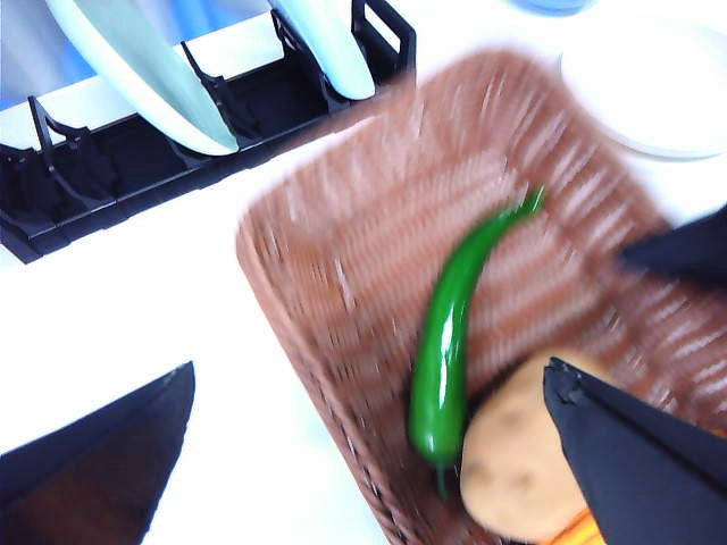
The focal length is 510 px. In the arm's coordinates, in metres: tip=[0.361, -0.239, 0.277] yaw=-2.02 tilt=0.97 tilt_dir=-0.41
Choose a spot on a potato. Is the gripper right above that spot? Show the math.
Potato: at (514, 457)
Going straight down, the gripper lands at: (393, 535)
Offset right in the image ≈ 0.025 m
Offset up in the image ≈ -0.031 m, ignoring height (the point only appears above the landing spot because of the viewpoint)
Image right, in the arm's axes = (cos(yaw), sin(yaw)) = (cos(-2.02), sin(-2.02)) = (-0.434, -0.901)
Image up, in the arm's axes = (-sin(yaw), cos(yaw)) = (0.901, -0.434)
Move = offset right × image right + offset up × image up = 0.025 × (-0.434, -0.901) + (-0.031) × (0.901, -0.434) = (-0.039, -0.009) m
Target = tip + move = (0.361, -0.239) + (-0.039, -0.009) = (0.322, -0.248) m
Length of the move = √((-0.039)² + (-0.009)²) = 0.040 m
Lined up (within 0.02 m)? 0.040 ≥ 0.02, so no
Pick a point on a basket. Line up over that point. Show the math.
Basket: at (344, 246)
Going straight down, the gripper lands at: (393, 535)
Offset right in the image ≈ -0.028 m
Offset up in the image ≈ 0.174 m
Image right, in the arm's axes = (cos(yaw), sin(yaw)) = (cos(-2.02), sin(-2.02)) = (-0.434, -0.901)
Image up, in the arm's axes = (-sin(yaw), cos(yaw)) = (0.901, -0.434)
Move = offset right × image right + offset up × image up = -0.028 × (-0.434, -0.901) + 0.174 × (0.901, -0.434) = (0.169, -0.050) m
Target = tip + move = (0.361, -0.239) + (0.169, -0.050) = (0.530, -0.289) m
Length of the move = √(0.169² + (-0.050)²) = 0.176 m
Lined up to begin with (within 0.02 m)? 0.176 ≥ 0.02, so no
